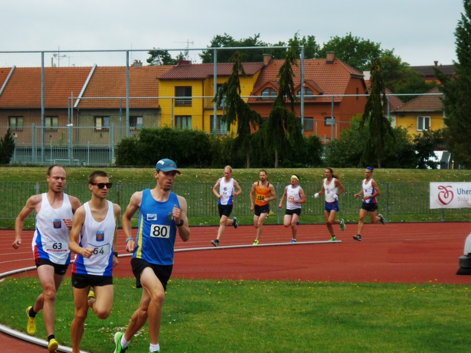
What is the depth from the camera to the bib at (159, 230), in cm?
1820.0
